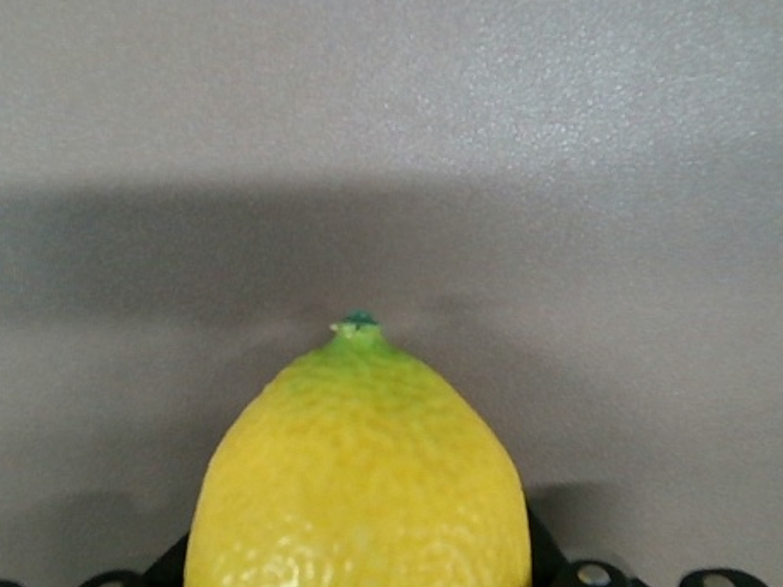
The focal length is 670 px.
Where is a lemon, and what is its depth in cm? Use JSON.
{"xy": [359, 543], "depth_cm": 9.4}
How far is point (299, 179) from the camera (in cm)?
13.8
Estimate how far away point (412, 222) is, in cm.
14.0
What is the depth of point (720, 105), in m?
0.137
